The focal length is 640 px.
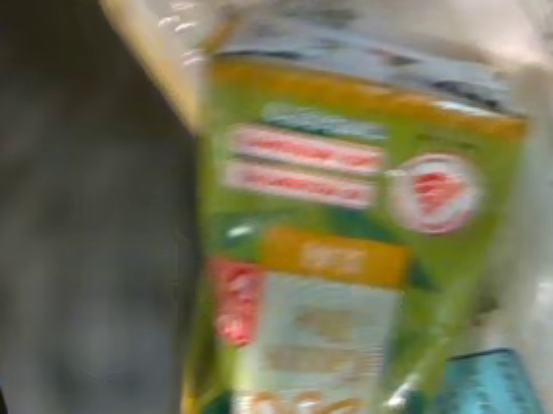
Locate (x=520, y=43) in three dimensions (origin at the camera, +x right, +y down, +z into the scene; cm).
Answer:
(5.5, -3.7, 13.8)

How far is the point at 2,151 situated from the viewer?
17.1 centimetres

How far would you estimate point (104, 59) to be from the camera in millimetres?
167

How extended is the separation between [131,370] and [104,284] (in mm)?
25

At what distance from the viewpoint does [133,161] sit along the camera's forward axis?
172mm

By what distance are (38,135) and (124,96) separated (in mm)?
25

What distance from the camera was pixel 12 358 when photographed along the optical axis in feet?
0.591

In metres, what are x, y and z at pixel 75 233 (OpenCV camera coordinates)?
(-0.053, 0.007, 0.175)

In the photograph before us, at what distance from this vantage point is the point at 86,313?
0.179m

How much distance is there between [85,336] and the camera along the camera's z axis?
18.0 cm

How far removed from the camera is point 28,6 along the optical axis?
0.163 m

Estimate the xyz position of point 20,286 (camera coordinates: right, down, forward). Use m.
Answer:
(-0.068, 0.021, 0.177)

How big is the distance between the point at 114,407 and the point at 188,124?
82 mm

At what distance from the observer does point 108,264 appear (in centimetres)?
17.7

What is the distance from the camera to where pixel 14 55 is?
166 mm
